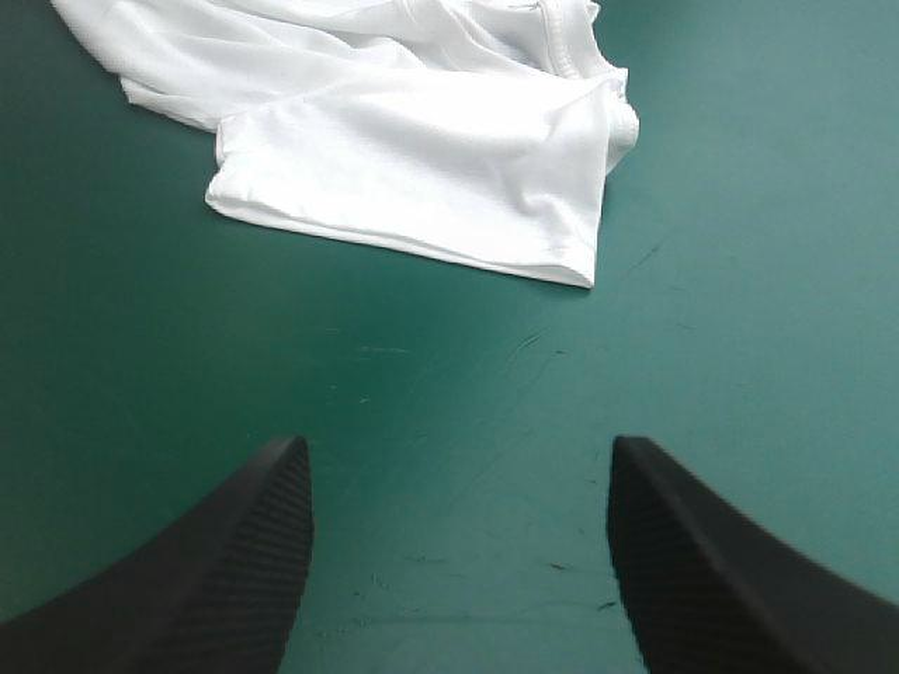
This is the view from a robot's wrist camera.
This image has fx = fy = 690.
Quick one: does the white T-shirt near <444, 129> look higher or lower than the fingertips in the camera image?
higher
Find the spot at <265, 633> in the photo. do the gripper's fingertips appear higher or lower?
higher
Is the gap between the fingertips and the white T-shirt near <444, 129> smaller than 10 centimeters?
no
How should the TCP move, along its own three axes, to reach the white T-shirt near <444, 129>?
left by 0.4 centimeters / up by 3.0 centimeters / forward by 26.5 centimeters
